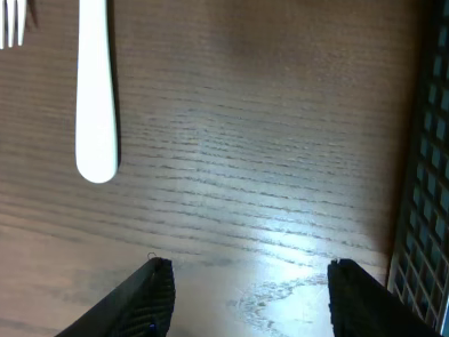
> Assuming grippers parked at each side edge of the image and the closer one picks things up, will the right gripper pick up the long handle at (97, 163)?
no
> If the long handle were pushed sideways toward the image's nearest edge, would it go left or right?
left
